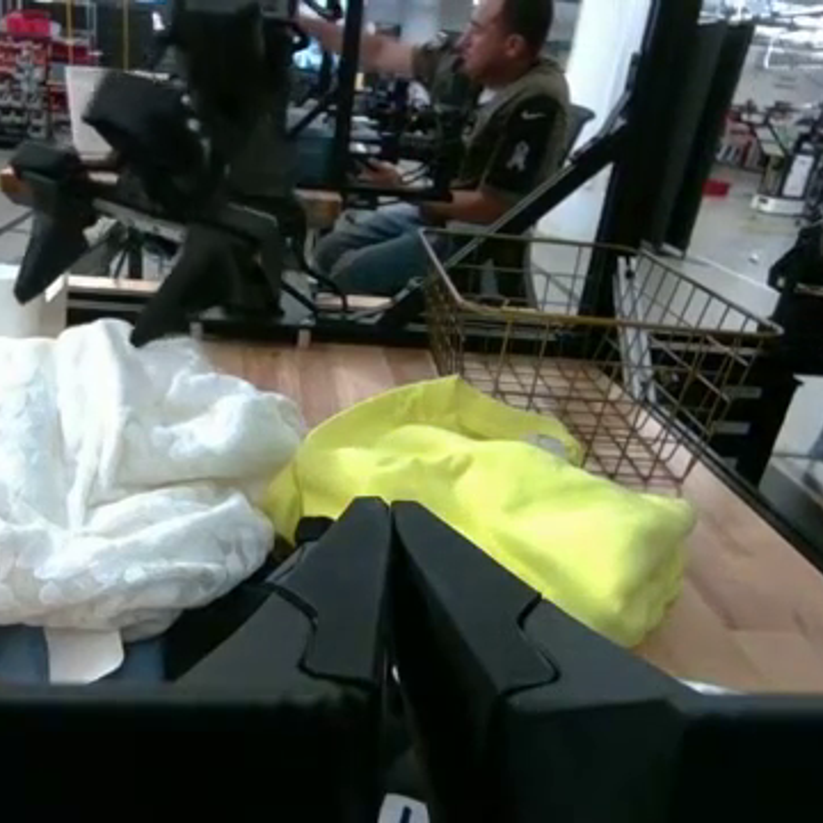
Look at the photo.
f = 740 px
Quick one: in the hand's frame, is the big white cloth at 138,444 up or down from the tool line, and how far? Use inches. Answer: 3.5 in down.
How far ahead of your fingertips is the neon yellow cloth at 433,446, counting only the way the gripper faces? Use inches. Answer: Approx. 11.6 in.
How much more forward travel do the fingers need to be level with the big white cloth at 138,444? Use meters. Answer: Approx. 0.260 m.
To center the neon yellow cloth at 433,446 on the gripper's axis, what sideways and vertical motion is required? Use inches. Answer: 2.0 in right, 4.1 in down.
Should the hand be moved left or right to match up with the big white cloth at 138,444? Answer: Left.
